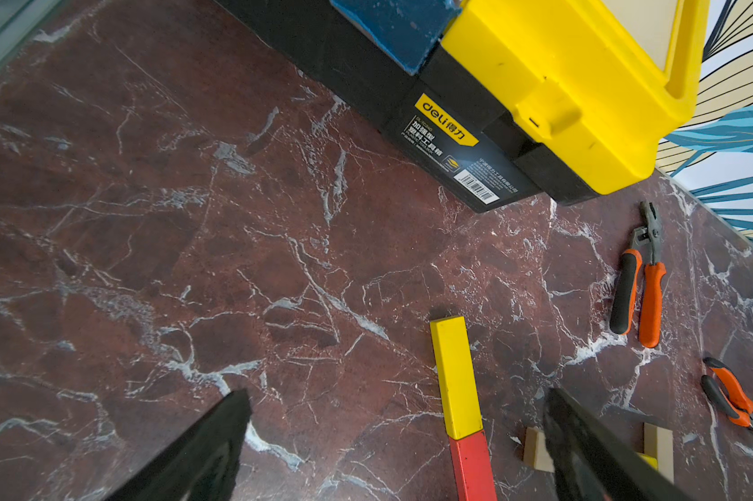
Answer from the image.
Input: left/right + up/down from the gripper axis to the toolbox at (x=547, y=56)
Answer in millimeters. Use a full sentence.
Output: The in-plane displacement from the gripper axis to the toolbox at (x=547, y=56) amounts to 79 mm to the right and 94 mm up.
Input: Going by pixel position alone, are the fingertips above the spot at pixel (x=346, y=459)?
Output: Yes.
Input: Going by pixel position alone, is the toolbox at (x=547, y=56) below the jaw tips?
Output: No.
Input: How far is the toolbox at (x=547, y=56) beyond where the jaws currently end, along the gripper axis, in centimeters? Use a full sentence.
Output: Counting only the direction the gripper points, the toolbox at (x=547, y=56) is ahead of the jaw tips by 11.5 cm.
